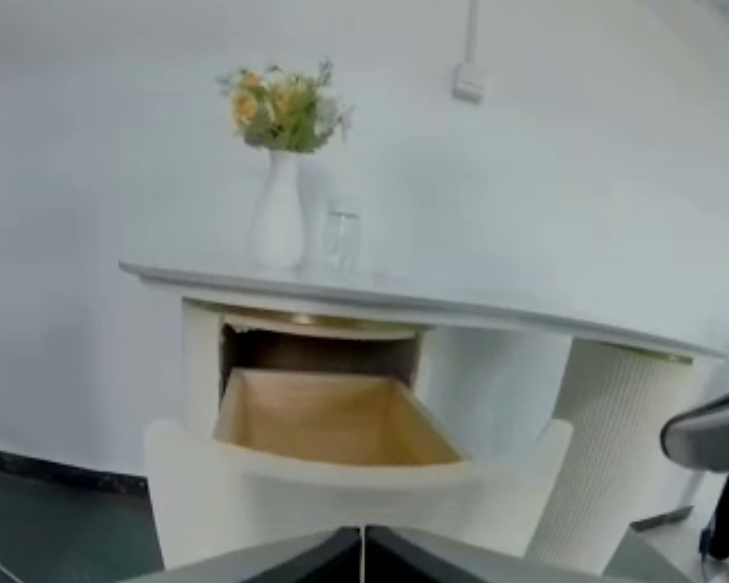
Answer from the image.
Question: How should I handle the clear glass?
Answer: Grip it gently and keep it upright, since glass can break easily.

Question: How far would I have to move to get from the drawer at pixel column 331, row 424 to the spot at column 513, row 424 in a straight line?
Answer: 84.6 centimeters

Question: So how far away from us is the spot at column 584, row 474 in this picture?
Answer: 61.5 centimeters

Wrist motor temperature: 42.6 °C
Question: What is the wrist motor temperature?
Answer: The wrist motor temperature is 42.6 °C.

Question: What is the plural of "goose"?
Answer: Geese

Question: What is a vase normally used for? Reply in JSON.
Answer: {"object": "vase", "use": "holding flowers"}

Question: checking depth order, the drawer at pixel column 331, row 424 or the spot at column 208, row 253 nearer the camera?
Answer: the drawer at pixel column 331, row 424

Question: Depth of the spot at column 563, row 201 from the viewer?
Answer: 98.7 centimeters

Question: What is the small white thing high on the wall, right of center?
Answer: It is a small white box mounted on the wall, with a white strip running up from it.

